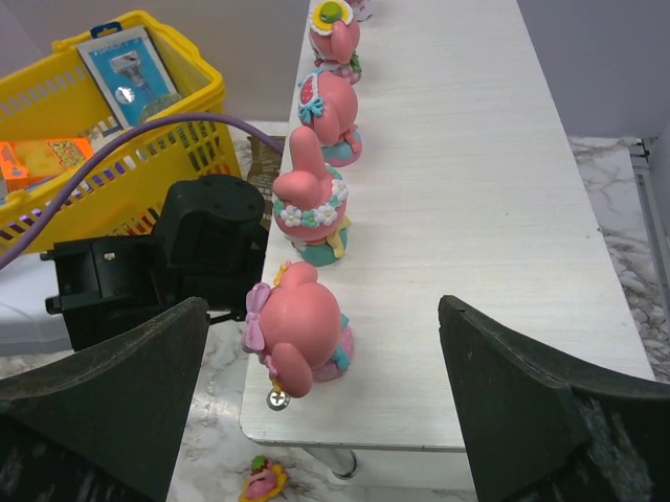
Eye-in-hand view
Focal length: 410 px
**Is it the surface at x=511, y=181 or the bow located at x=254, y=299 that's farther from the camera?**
surface at x=511, y=181

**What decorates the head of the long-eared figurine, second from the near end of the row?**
It has a band of white and light blue flowers around it.

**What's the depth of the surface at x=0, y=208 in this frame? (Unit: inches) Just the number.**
18.5

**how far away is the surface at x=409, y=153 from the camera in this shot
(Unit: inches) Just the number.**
11.4

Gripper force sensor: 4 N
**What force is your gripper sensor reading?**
My gripper force sensor reads 4 N.

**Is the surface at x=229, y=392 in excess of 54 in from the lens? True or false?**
false

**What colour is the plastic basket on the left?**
Yellow

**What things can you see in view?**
Small figurines, a white table, a basket, a cable, a black device and your gripper fingers

